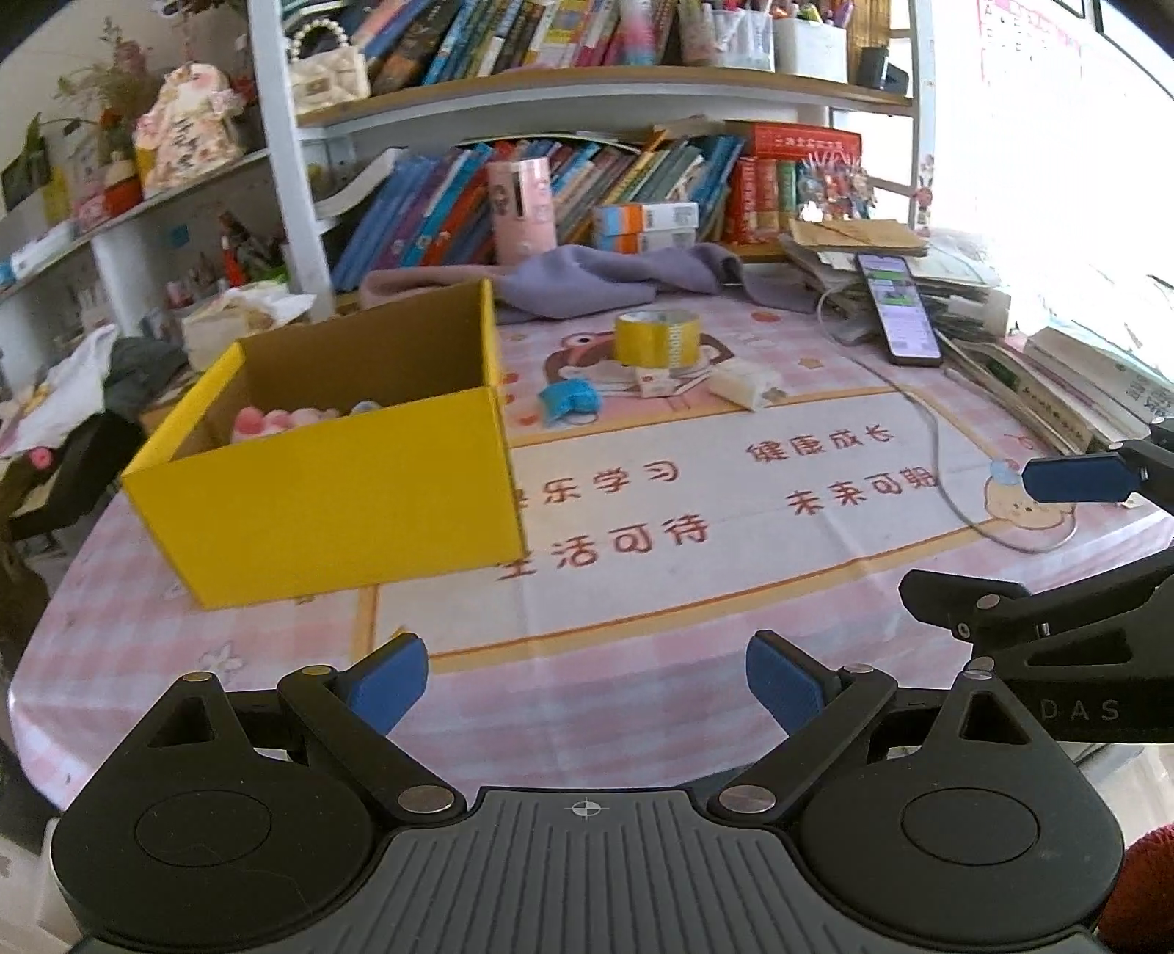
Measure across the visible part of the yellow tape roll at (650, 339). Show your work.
True size ~ 7.9 cm
Edge pixels: (615, 339), (699, 339)
Size in pixels = 699 - 615 = 84 px
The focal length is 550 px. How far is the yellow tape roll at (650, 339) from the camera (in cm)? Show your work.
Depth = focal length * true size / size in pixels = 550 * 7.9 / 84 = 51.7 cm
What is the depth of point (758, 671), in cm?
12.5
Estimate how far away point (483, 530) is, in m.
0.31
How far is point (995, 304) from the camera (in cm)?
45.5
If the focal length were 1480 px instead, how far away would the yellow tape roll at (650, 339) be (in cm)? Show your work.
Depth = focal length * true size / size in pixels = 1480 * 7.9 / 84 = 139.2 cm
